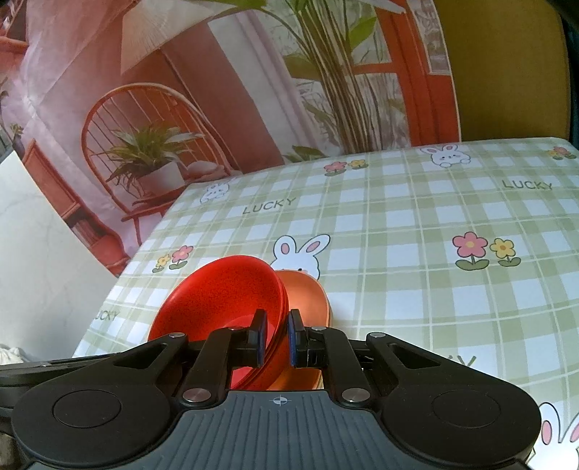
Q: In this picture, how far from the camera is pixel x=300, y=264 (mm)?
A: 323 millimeters.
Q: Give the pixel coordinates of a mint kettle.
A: No mint kettle visible.
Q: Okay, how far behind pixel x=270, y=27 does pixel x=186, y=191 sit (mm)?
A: 310 millimeters.
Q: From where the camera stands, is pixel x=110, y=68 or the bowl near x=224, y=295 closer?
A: The bowl near x=224, y=295.
